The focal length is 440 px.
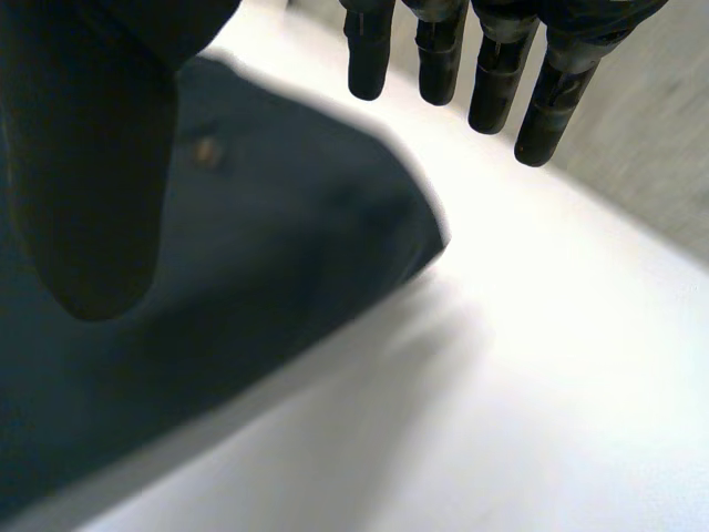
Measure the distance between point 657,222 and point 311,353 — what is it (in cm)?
53.8

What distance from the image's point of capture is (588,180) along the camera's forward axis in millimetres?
591

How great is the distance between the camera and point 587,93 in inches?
22.22

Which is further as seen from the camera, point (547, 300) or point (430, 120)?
point (430, 120)

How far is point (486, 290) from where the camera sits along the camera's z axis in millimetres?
302

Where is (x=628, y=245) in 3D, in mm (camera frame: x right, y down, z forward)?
(311, -19, 485)

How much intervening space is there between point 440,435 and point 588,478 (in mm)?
79

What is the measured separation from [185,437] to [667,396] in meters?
0.30

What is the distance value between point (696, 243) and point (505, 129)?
284 mm

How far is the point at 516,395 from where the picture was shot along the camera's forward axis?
0.23 metres

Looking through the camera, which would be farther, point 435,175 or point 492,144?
point 492,144

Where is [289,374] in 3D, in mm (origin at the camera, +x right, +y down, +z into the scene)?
(-28, 51, 199)

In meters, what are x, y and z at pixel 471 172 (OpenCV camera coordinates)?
(0.134, -0.100, 0.485)

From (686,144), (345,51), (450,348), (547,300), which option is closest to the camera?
(450,348)

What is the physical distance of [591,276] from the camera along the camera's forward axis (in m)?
0.38

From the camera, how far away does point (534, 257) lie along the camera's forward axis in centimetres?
36.6

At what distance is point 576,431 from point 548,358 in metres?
0.05

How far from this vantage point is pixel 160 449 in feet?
0.51

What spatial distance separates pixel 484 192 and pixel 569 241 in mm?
95

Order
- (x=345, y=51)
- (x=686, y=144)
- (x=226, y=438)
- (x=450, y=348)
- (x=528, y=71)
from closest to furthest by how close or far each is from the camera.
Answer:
1. (x=226, y=438)
2. (x=450, y=348)
3. (x=686, y=144)
4. (x=528, y=71)
5. (x=345, y=51)

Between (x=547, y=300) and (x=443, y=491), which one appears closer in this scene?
(x=443, y=491)

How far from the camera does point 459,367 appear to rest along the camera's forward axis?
0.24 meters

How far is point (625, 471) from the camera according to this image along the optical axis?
22.0cm
